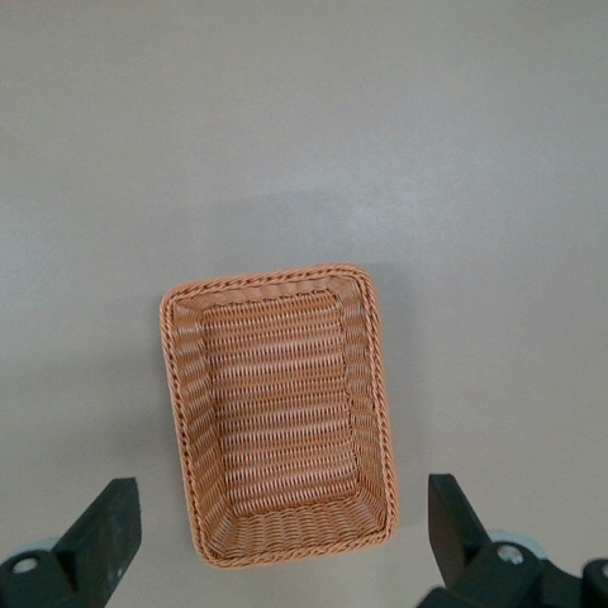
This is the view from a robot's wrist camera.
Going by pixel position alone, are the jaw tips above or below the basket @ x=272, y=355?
Below.

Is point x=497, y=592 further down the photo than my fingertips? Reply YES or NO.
YES.

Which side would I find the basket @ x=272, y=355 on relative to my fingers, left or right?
Left.

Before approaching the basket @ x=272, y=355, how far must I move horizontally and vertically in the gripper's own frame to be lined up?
4.0 centimeters to the left / 5.3 centimeters down.

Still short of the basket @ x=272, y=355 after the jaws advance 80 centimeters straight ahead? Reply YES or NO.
NO.

